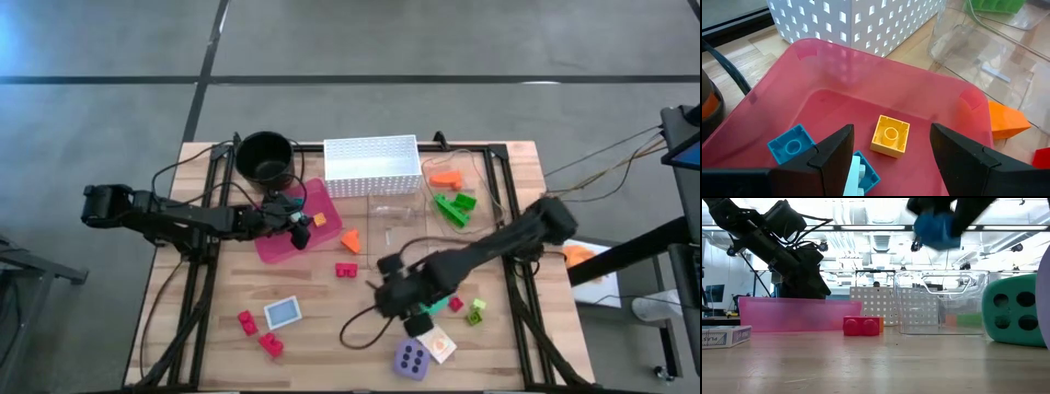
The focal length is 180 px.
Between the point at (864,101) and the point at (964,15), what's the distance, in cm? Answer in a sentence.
The distance from the point at (864,101) to the point at (964,15) is 15.4cm.
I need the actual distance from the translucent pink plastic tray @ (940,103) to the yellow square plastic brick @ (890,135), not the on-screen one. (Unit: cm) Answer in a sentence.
Measured in 3D, the distance from the translucent pink plastic tray @ (940,103) to the yellow square plastic brick @ (890,135) is 6.7cm.
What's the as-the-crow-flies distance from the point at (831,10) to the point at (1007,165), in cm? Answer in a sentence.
The 3D distance between the point at (831,10) and the point at (1007,165) comes to 16.7cm.
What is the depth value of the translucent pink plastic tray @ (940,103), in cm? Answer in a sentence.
The image puts the translucent pink plastic tray @ (940,103) at a depth of 19.3cm.
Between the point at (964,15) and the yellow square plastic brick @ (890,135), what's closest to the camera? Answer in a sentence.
Of the point at (964,15) and the yellow square plastic brick @ (890,135), the lower depth value goes to the yellow square plastic brick @ (890,135).
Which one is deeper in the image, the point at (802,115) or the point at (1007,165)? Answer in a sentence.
Between the point at (1007,165) and the point at (802,115), the one lying at greater depth is the point at (802,115).
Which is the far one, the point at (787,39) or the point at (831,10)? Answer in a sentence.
Checking the point at (787,39) against the point at (831,10), the farther from the camera turns out to be the point at (787,39).
